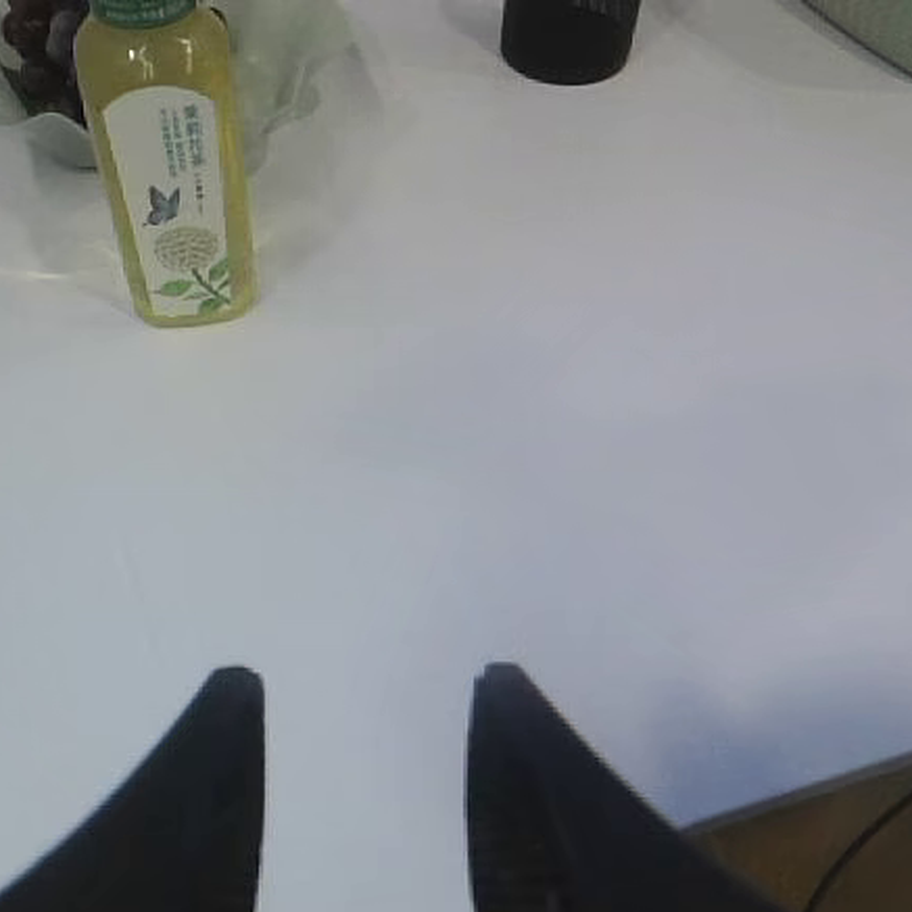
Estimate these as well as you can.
In the camera picture, the vertical way to aim at the bottle at (151, 57) is up.
The left/right gap between the gripper fingers and the bottle at (151, 57) measures 78 millimeters left.
The gripper's remaining advance to be level with the bottle at (151, 57) is 321 millimeters.
